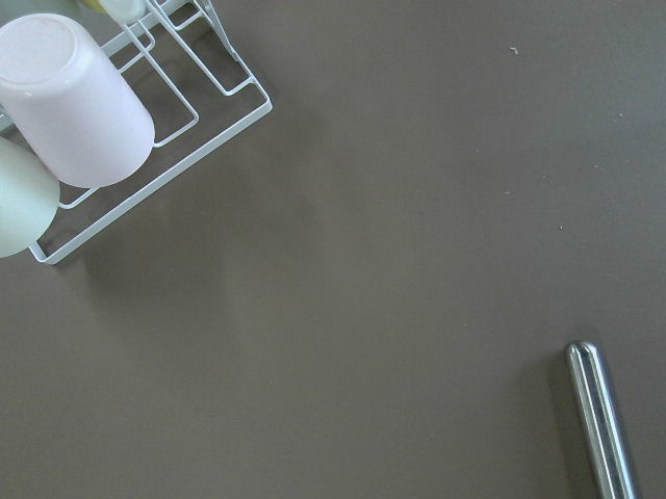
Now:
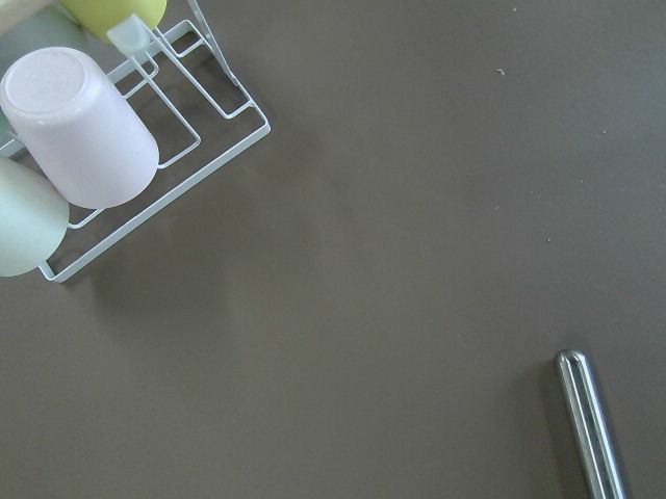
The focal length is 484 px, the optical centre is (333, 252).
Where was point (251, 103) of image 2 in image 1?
[252, 79]
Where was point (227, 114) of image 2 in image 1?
[226, 91]
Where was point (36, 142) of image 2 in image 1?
[23, 116]
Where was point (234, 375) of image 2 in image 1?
[233, 363]
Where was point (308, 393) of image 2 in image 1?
[309, 382]
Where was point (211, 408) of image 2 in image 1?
[209, 396]
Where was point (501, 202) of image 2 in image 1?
[512, 186]
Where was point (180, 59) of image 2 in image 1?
[178, 32]
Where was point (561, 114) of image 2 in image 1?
[576, 96]
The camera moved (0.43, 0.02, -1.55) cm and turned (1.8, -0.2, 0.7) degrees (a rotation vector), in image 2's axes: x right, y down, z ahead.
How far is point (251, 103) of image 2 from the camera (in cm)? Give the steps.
In image 1: (252, 79)
Lens distortion: small
With the camera's turn undone = (252, 79) rotated by (-1.8, 0.2, -0.7) degrees = (253, 97)
Parallax in y = 97 - 103 = -6 px, too small to triangulate
Estimated depth ~ 42.7 cm
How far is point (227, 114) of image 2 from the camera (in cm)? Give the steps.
In image 1: (226, 91)
Lens distortion: small
With the camera's turn undone = (226, 91) rotated by (-1.8, 0.2, -0.7) degrees = (227, 109)
Parallax in y = 109 - 114 = -5 px, too small to triangulate
Estimated depth ~ 43.2 cm
